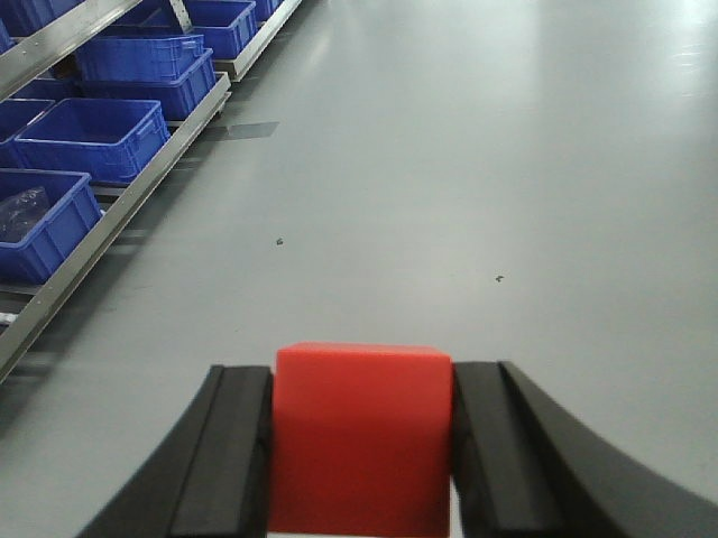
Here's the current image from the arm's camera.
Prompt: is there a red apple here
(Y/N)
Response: N

